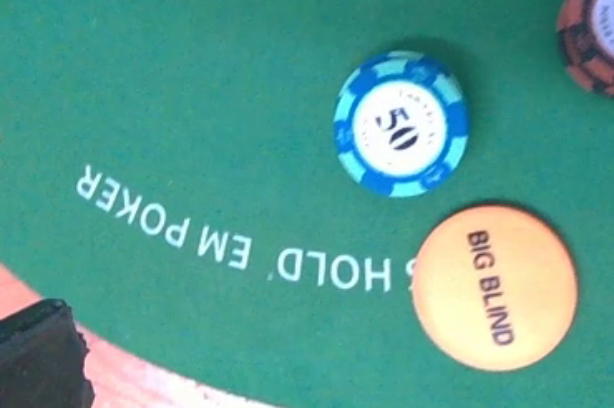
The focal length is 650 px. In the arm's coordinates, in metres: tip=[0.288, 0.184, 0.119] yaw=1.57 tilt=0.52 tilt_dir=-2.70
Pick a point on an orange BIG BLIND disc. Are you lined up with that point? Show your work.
Orange BIG BLIND disc: pixel (495, 286)
Going straight down, the gripper lands at: (483, 239)
Gap right in the image ≈ 0.004 m
Gap up in the image ≈ -0.014 m
Image right, in the arm's axes = (cos(yaw), sin(yaw)) = (cos(1.57), sin(1.57)) = (0.001, 1.000)
Image up, in the arm's axes = (-sin(yaw), cos(yaw)) = (-1.000, 0.001)
Move = gap right × image right + gap up × image up = 0.004 × (0.001, 1.000) + (-0.014) × (-1.000, 0.001) = (0.014, 0.004) m
New position = tip + move = (0.288, 0.184) + (0.014, 0.004) = (0.302, 0.188) m
Length of the move = √(0.014² + 0.004²) = 0.015 m
Lined up (within 0.02 m)? 0.015 < 0.02, so yes
